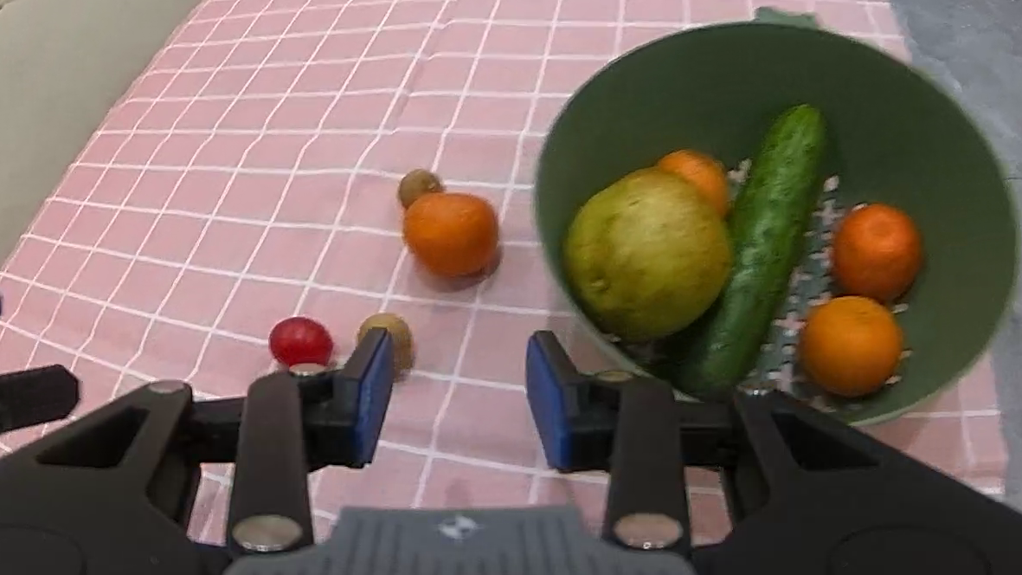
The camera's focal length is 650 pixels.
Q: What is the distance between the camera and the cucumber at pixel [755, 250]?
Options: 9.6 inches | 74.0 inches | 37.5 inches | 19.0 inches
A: 9.6 inches
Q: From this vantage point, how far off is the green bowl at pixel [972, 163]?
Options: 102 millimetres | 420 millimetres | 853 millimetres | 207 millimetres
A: 207 millimetres
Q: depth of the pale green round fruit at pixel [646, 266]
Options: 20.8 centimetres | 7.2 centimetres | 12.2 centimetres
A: 20.8 centimetres
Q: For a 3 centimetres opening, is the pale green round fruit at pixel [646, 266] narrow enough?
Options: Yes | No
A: No
